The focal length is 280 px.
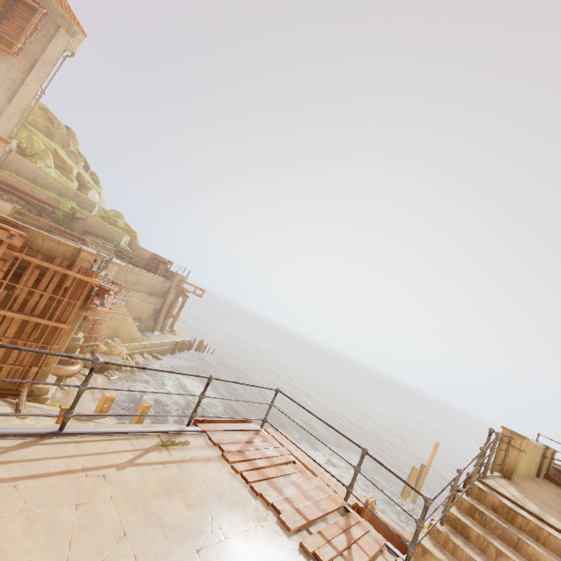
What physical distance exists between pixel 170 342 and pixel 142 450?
29.4 meters

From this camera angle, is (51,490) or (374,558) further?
(374,558)

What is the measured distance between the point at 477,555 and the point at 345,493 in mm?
2044

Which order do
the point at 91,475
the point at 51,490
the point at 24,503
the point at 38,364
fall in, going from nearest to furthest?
1. the point at 24,503
2. the point at 51,490
3. the point at 91,475
4. the point at 38,364

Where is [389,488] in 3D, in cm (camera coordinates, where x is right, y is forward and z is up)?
(994, 2555, -1896)

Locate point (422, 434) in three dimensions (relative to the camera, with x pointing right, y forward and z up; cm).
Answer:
(3165, 6272, -3440)

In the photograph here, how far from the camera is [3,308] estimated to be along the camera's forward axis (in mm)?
8992

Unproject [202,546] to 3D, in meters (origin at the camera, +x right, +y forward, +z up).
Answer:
(-0.82, 2.91, -2.76)

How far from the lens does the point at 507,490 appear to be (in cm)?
607

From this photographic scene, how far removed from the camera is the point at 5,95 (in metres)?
16.3

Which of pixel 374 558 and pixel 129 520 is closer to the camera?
pixel 129 520

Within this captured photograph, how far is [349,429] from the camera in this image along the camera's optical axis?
38.7m

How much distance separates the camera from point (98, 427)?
3.98m

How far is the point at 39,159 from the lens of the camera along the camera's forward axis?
26469 mm

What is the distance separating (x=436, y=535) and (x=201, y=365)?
114ft

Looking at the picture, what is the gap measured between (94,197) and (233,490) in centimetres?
4153

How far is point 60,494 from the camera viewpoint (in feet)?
9.05

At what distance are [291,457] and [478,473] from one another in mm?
4076

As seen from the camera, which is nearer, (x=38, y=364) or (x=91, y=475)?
(x=91, y=475)

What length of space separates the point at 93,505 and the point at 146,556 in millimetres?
747

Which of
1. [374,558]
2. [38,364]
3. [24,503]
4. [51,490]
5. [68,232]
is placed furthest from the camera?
[68,232]

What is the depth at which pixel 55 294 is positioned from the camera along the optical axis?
391 inches

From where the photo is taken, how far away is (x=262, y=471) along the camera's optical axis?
4.71 meters
